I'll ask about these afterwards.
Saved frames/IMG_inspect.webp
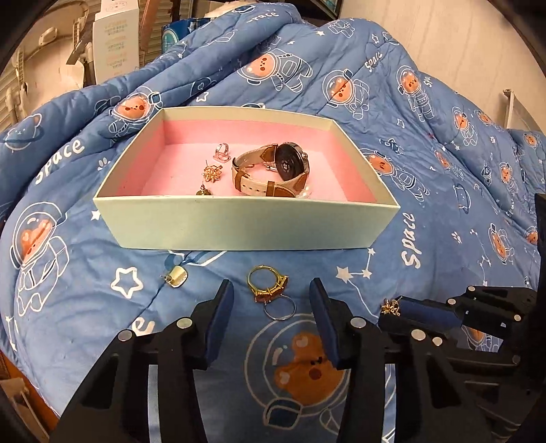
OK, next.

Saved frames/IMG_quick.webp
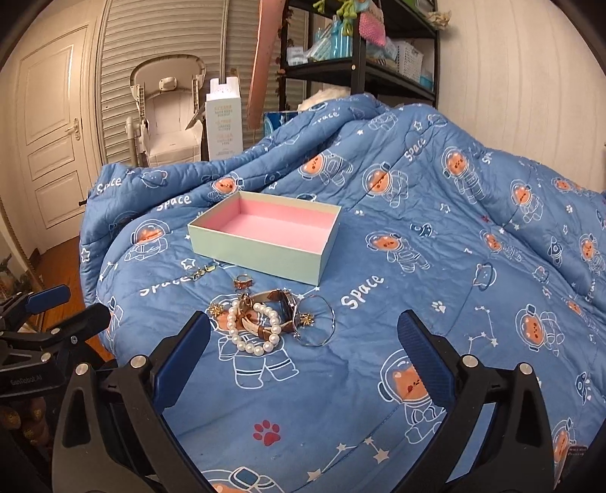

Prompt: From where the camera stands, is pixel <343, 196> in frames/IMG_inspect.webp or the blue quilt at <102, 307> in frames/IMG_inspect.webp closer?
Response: blue quilt at <102, 307> in frames/IMG_inspect.webp

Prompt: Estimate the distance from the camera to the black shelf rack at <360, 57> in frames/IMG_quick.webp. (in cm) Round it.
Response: 60

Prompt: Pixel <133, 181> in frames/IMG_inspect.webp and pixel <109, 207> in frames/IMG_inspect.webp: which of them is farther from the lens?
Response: pixel <133, 181> in frames/IMG_inspect.webp

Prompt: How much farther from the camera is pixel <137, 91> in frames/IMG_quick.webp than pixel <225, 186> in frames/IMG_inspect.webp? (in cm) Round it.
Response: 68

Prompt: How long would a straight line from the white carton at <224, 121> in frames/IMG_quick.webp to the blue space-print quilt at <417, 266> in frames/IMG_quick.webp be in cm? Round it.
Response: 67

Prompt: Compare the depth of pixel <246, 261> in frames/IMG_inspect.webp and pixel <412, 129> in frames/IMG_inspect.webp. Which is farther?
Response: pixel <412, 129> in frames/IMG_inspect.webp

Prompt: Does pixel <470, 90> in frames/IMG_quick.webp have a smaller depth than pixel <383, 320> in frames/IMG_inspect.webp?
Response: No

